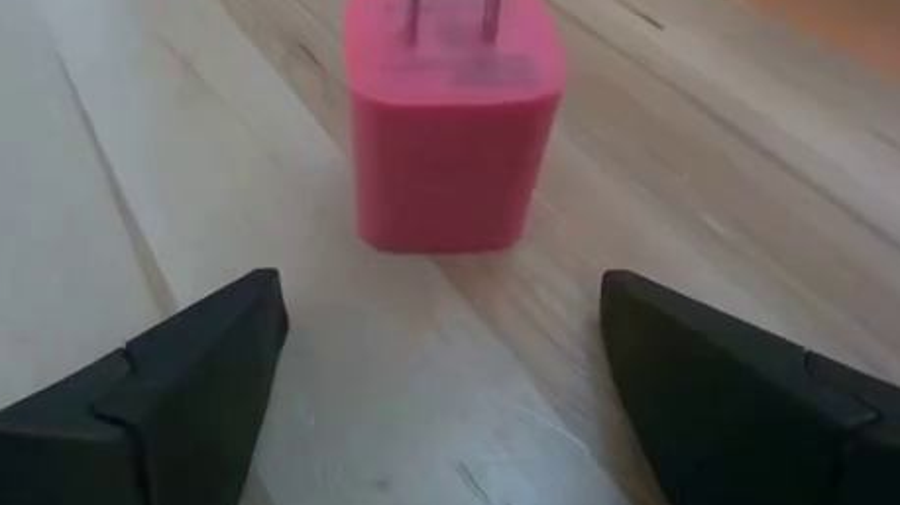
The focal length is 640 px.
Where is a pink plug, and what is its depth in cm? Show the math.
Position in the image: (450, 112)
Endpoints: (349, 93), (563, 88)
Apparent size = sqrt((563 - 349)^2 + (93 - 88)^2) = 214 px
Real size ≈ 3.0 cm
Depth = focal length * real size / apparent size = 640 * 3.0 / 214 = 9.0 cm
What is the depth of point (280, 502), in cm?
8.9
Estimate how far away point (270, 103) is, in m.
0.140
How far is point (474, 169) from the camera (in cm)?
9.9
